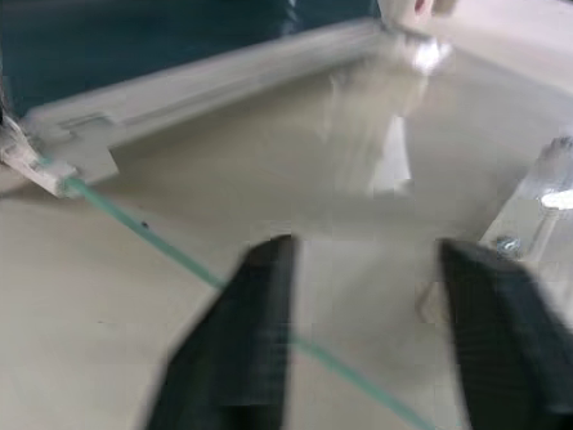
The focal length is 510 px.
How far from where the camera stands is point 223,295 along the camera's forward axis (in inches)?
3.03

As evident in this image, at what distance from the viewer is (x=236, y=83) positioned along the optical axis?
0.220 m

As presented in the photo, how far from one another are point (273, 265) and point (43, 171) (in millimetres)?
115

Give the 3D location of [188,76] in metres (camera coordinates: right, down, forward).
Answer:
(-0.038, -0.055, 0.206)

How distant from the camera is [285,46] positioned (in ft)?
0.815

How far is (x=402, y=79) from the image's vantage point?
34.9cm

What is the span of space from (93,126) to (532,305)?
0.155 m

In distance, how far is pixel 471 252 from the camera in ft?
0.273

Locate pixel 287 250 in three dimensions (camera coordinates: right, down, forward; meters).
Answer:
(0.000, 0.006, 0.088)

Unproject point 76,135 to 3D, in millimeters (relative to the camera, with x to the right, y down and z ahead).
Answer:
(-69, -26, 175)

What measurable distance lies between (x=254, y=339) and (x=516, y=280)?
0.130 ft

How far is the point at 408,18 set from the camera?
1.086ft

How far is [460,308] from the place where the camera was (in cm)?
8.2

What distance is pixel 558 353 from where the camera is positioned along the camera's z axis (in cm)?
6.1

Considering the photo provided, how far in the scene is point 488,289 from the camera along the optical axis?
0.238ft
